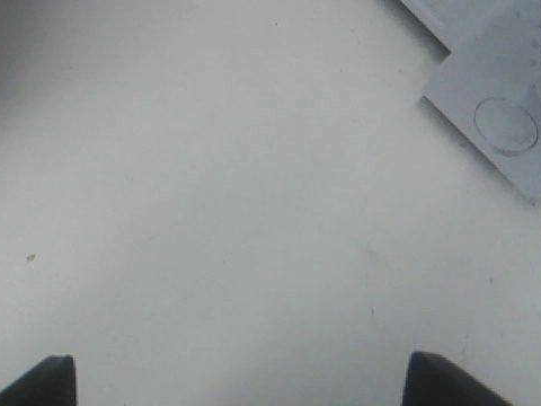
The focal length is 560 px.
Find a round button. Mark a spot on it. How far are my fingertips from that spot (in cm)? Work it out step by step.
Where the fingertips would meet: at (241, 395), depth ≈ 12.0 cm
Round button: at (505, 124), depth ≈ 30.3 cm
Ahead = object depth - fingertip depth = 30.3 - 12.0 = 18.3 cm
Right of the fingertips ≈ 14.1 cm
Down from the fingertips ≈ -9.8 cm
Total distance = √(ahead² + right² + down²) = √(18.3² + 14.1² + (-9.8)²) = 25.1 cm
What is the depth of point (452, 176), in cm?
34.7
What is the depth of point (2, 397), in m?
0.096
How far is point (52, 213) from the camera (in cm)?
30.3
